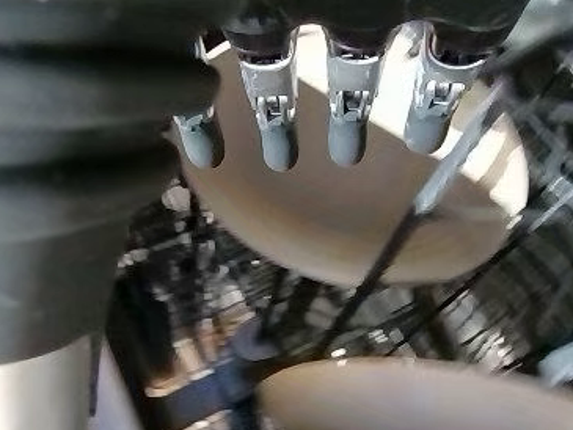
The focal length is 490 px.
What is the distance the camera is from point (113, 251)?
0.06 meters

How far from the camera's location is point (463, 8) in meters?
0.09

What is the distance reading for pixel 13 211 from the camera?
5.1 cm

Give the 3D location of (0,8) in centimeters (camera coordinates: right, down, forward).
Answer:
(-2.7, -1.9, 5.1)

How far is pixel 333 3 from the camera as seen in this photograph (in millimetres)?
87

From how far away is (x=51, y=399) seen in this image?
0.07 metres

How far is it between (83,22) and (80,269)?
0.03 m

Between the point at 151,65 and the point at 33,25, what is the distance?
11 mm

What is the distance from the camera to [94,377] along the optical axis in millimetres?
79

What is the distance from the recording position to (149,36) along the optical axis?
0.06 m

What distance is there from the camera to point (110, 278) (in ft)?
0.22

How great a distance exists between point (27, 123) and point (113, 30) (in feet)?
0.04

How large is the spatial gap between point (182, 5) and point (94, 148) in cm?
1.9

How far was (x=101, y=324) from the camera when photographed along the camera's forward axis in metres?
0.07

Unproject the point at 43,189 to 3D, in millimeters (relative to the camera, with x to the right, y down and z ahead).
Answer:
(-25, -3, 51)

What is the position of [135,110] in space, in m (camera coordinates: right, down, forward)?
(-0.016, -0.011, 0.054)
